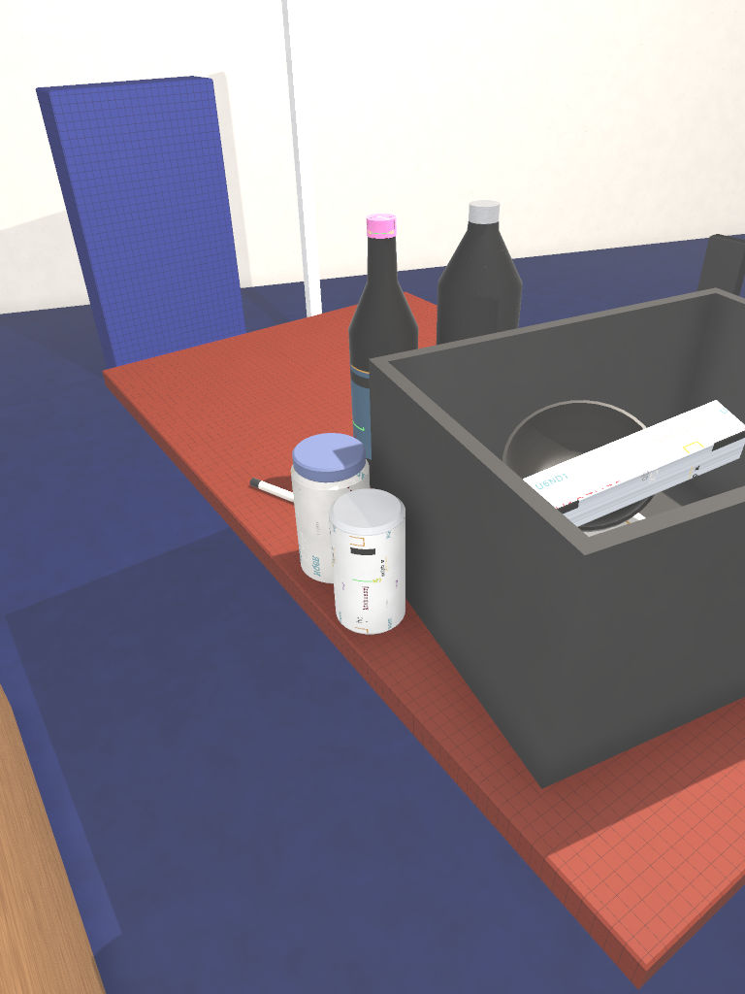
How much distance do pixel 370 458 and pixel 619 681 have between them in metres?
0.419

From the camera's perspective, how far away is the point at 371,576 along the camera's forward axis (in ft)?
2.004

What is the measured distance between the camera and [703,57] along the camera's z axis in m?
3.333

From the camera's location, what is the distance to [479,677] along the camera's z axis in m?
0.576

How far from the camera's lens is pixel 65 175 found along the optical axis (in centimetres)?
214.3

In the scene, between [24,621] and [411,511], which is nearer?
[411,511]

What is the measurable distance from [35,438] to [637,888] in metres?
2.190

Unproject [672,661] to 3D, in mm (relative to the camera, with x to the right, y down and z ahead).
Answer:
(212, 116, 504)

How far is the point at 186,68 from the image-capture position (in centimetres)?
284.1

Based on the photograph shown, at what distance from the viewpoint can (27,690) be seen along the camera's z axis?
139.7 cm

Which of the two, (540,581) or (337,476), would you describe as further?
(337,476)

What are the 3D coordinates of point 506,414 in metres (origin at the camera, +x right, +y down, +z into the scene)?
(0.133, -0.082, 0.708)

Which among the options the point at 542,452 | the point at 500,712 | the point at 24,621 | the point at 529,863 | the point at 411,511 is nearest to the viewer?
the point at 529,863

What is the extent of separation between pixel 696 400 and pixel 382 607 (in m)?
0.442

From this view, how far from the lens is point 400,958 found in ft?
3.244

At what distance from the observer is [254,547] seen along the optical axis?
79.1 cm

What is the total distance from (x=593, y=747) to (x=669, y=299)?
0.458 metres

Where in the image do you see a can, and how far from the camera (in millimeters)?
(369, 560), 601 millimeters
